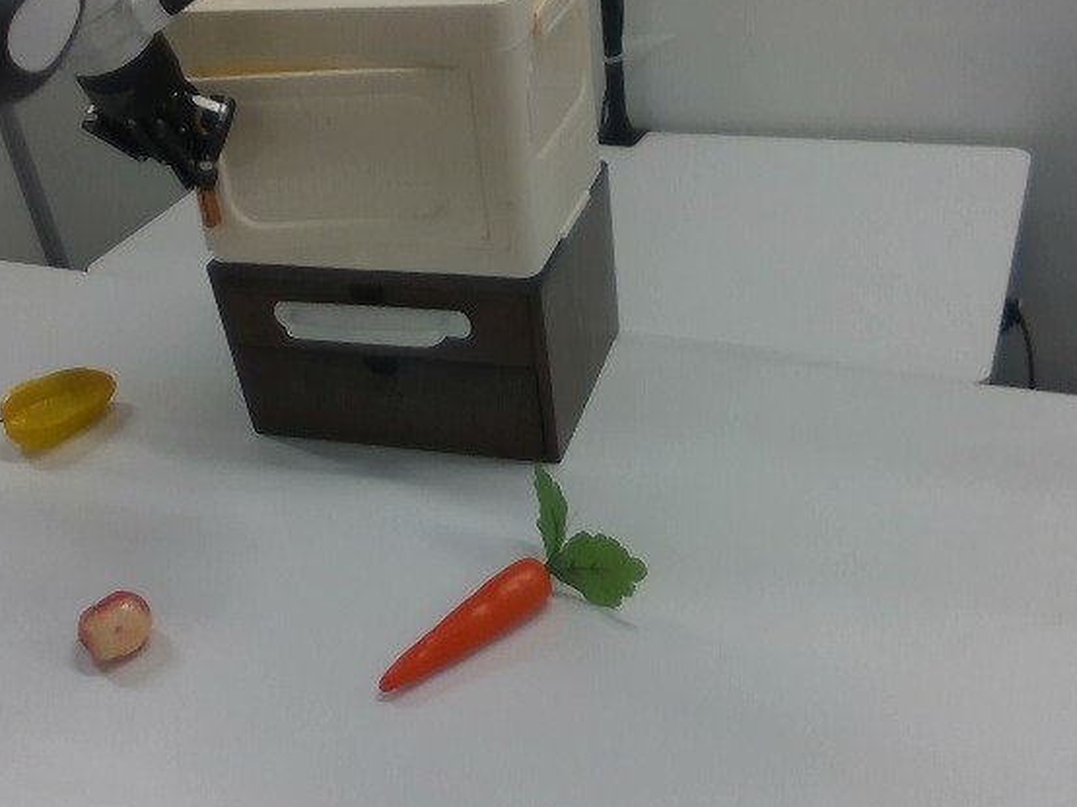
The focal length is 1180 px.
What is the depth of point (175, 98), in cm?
93.4
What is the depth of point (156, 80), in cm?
90.3
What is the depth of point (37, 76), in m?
0.766
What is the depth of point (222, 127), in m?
0.954
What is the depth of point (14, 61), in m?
0.744
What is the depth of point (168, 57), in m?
0.911
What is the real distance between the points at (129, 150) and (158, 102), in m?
0.100
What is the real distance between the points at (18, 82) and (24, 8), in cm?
4.7
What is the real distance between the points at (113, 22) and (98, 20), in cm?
1.2
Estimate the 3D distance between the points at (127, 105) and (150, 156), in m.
0.106
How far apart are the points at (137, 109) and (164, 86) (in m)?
0.028
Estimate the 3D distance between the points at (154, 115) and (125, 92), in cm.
5.9
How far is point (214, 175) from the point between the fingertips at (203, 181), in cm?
2.5
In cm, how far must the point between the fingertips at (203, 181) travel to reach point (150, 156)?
5.5
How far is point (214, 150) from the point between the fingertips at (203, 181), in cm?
7.1
